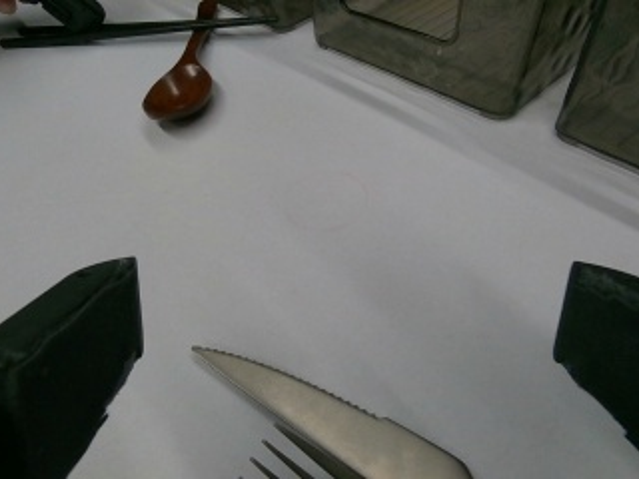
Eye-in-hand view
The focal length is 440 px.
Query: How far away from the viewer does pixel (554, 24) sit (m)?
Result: 0.201
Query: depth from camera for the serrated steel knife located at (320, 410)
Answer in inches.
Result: 5.5
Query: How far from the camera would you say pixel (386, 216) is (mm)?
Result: 192
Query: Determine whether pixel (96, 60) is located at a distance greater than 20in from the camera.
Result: no
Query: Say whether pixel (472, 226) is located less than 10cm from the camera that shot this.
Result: no
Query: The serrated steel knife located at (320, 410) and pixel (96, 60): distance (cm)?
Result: 31.6
